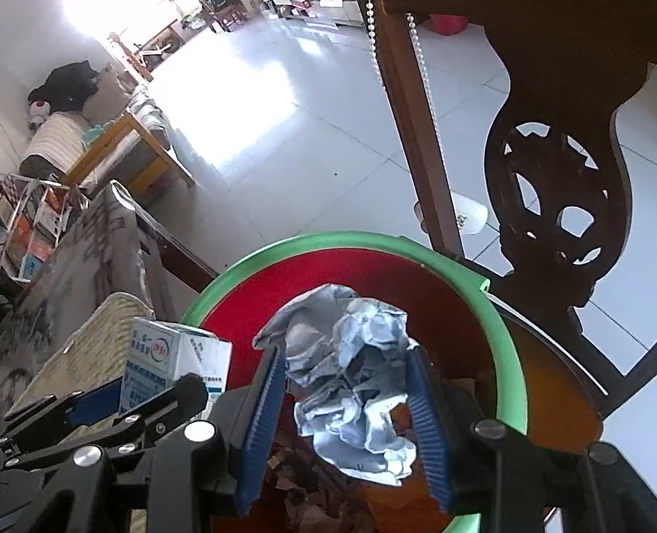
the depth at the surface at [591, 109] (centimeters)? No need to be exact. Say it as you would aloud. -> twenty-two centimetres
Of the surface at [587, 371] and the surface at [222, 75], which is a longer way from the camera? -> the surface at [222, 75]
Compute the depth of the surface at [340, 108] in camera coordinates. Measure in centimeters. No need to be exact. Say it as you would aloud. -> one hundred eighty-eight centimetres
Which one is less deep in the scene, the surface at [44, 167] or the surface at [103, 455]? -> the surface at [103, 455]
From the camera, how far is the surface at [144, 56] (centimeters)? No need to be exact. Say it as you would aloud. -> four hundred fifty-eight centimetres
